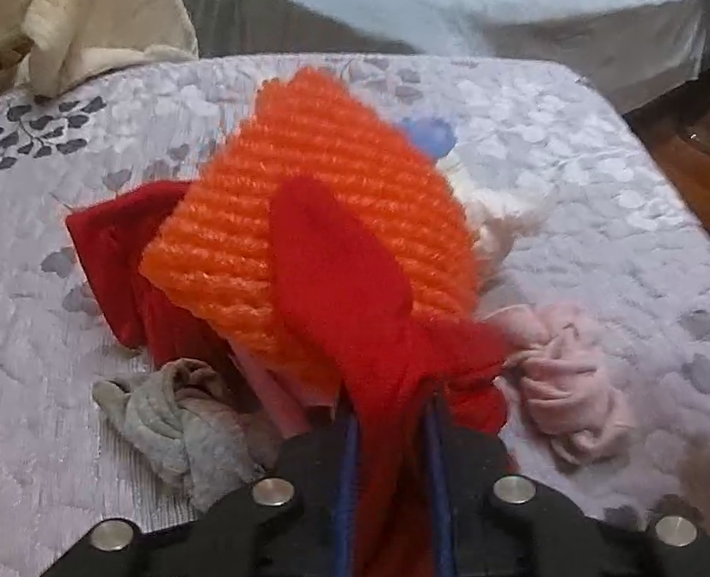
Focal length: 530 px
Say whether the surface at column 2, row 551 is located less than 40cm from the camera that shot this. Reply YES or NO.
YES.

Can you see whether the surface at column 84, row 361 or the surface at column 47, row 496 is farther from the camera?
The surface at column 84, row 361.

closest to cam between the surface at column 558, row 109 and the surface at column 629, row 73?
The surface at column 558, row 109.

